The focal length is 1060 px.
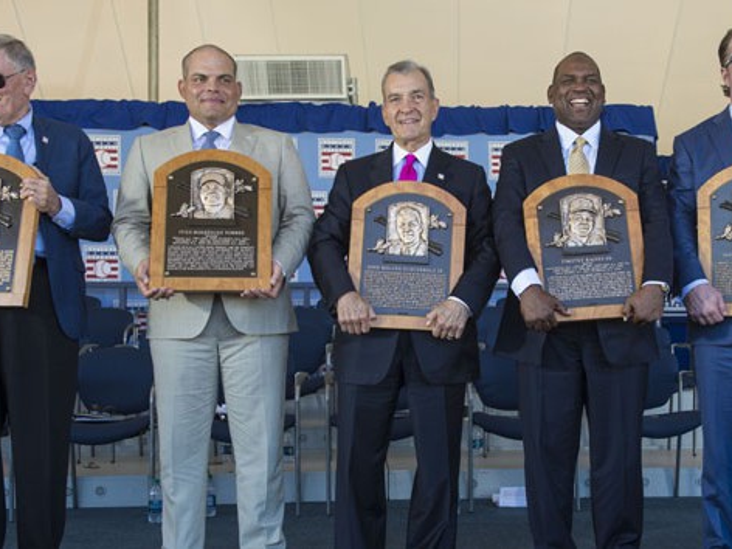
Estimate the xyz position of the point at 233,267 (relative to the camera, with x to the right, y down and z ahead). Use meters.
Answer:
(-0.50, -0.03, 4.01)

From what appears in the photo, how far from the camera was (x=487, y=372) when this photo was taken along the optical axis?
650 centimetres

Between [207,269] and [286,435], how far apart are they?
3305 mm

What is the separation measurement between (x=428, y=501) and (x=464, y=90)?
10.5 m

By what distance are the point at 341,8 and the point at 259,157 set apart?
9.86 meters

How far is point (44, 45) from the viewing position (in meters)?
13.9

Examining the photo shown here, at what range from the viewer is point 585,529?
566cm

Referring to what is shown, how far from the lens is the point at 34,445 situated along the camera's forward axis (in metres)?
3.98

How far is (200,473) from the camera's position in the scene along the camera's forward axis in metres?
4.11

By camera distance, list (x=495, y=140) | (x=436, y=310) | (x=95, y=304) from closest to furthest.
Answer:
(x=436, y=310) < (x=95, y=304) < (x=495, y=140)

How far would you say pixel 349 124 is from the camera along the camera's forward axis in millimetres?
11987

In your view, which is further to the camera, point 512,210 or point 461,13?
point 461,13

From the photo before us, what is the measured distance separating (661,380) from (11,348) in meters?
4.05

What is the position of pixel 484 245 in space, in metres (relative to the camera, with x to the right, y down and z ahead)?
(0.47, -0.11, 4.18)

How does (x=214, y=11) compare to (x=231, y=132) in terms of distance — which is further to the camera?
(x=214, y=11)

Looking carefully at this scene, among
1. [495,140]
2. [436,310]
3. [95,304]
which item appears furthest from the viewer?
[495,140]

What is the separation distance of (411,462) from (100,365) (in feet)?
6.81

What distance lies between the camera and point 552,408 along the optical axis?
4024 millimetres

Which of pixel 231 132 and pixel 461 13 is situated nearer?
pixel 231 132

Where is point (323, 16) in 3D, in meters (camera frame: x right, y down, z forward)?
(-0.55, -3.35, 13.74)

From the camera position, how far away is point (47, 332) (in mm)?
3987

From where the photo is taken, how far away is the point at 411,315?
3996mm

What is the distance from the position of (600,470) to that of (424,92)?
1.61 m
